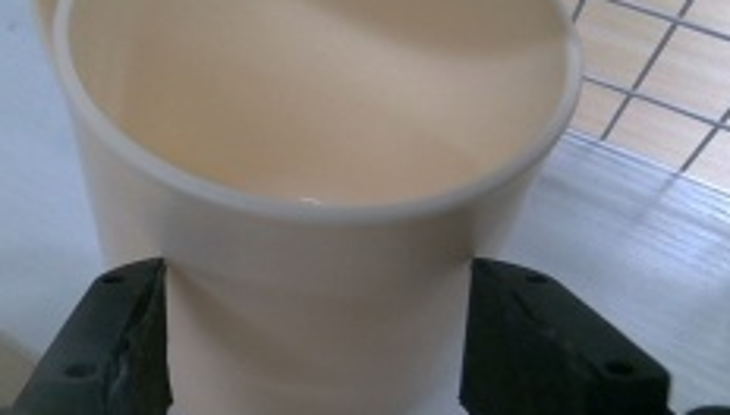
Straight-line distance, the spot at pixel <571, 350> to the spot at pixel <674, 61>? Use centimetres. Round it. About 24 cm
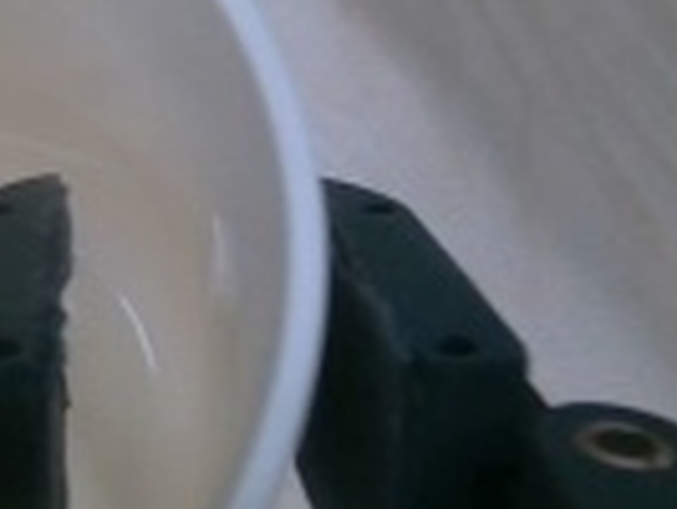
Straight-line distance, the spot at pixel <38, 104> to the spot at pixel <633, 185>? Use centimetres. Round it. About 10 cm
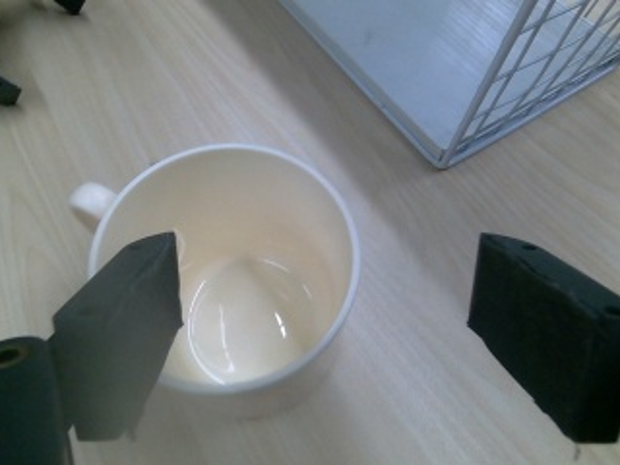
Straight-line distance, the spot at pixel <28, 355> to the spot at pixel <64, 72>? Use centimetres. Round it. About 28 cm
